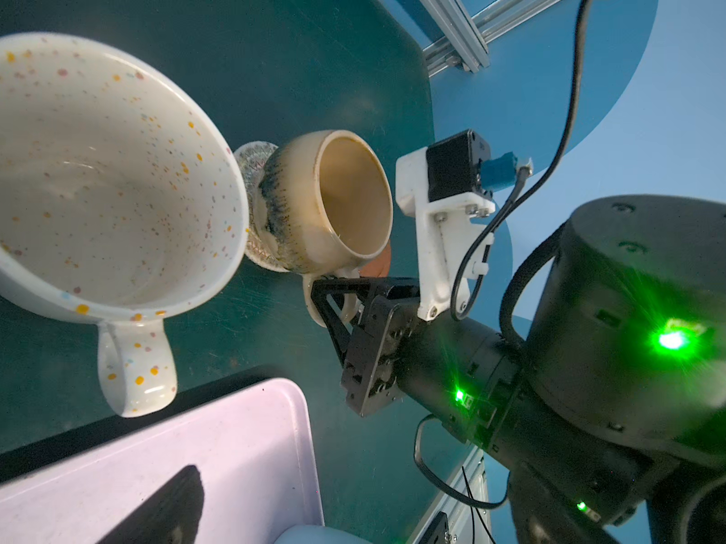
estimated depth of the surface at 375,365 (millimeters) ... 156
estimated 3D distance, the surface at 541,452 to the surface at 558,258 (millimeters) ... 75
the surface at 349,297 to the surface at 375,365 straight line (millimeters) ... 75
